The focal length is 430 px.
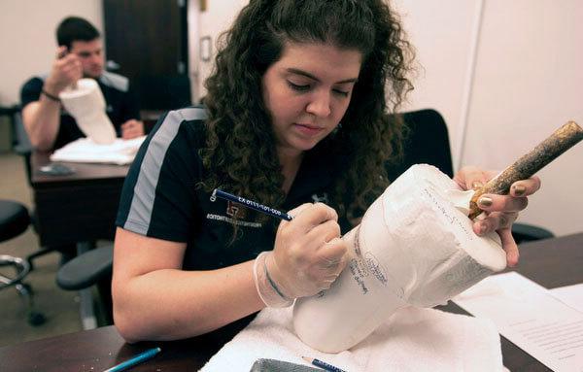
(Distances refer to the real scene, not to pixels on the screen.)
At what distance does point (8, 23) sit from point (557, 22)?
5450 mm

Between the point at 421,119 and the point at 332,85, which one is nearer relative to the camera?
the point at 332,85

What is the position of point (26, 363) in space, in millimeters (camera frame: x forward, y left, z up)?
(667, 409, -274)

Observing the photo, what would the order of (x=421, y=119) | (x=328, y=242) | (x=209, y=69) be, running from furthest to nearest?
(x=421, y=119) > (x=209, y=69) > (x=328, y=242)

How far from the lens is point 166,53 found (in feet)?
16.7

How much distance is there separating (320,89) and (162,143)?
34 centimetres

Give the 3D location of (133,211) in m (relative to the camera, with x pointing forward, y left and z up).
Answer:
(0.83, 0.30, -0.05)

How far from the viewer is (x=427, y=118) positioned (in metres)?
1.61

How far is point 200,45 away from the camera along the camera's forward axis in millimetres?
4945

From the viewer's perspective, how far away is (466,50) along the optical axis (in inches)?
78.5

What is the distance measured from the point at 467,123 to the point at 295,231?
167 cm

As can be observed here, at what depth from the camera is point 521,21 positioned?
5.72 feet

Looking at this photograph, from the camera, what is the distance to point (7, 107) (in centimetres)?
483

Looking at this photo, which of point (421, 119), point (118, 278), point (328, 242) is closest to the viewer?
point (328, 242)

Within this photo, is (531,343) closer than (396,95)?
Yes

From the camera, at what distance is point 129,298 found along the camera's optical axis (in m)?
0.76

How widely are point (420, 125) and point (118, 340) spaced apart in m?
1.25

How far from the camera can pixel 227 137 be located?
0.93 meters

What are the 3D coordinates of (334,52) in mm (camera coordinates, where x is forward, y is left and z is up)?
(821, -82, 253)

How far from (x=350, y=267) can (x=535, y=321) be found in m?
0.51

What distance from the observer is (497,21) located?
1.84 m

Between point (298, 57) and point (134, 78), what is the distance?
15.3 feet

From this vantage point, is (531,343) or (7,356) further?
(531,343)
